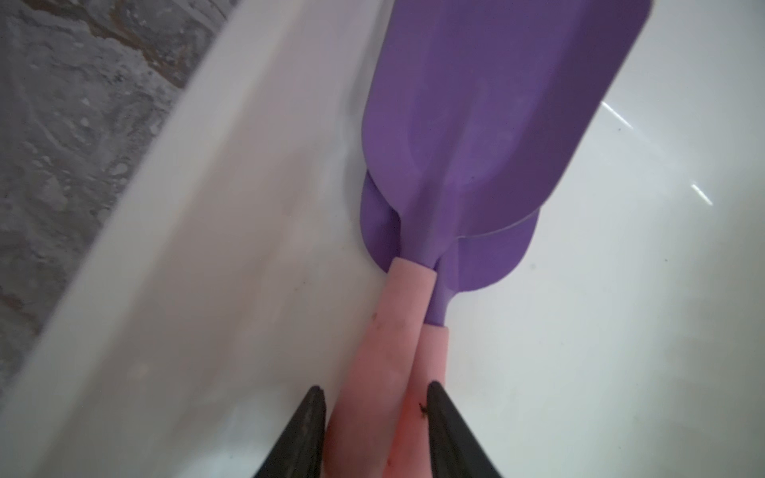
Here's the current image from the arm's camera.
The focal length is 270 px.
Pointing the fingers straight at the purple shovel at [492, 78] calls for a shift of 4.3 cm right and 9.5 cm up.
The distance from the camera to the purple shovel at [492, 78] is 9.8 cm.
